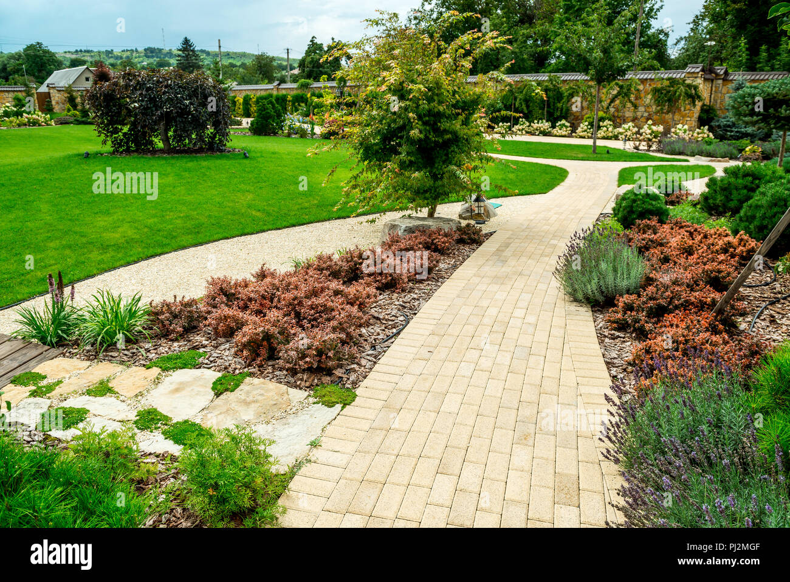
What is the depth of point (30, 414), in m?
3.906
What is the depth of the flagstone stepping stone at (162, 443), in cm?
361.3
